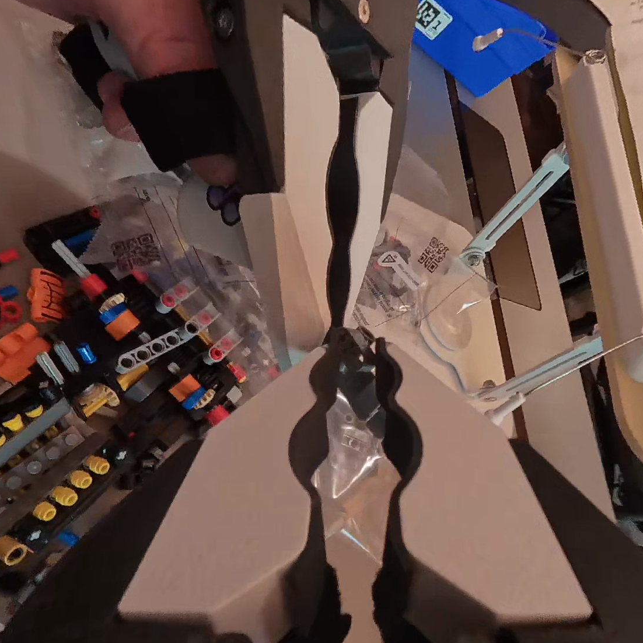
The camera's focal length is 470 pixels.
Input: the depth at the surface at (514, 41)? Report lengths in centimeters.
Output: About 55.4 cm.
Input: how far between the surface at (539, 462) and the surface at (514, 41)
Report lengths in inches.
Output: About 23.6 in.
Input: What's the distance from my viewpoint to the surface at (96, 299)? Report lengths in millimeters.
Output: About 226 mm.
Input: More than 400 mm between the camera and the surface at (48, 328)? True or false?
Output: False.
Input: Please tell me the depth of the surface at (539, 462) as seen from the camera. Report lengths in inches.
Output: About 3.2 in.
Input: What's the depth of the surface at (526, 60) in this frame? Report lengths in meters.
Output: About 0.575 m.
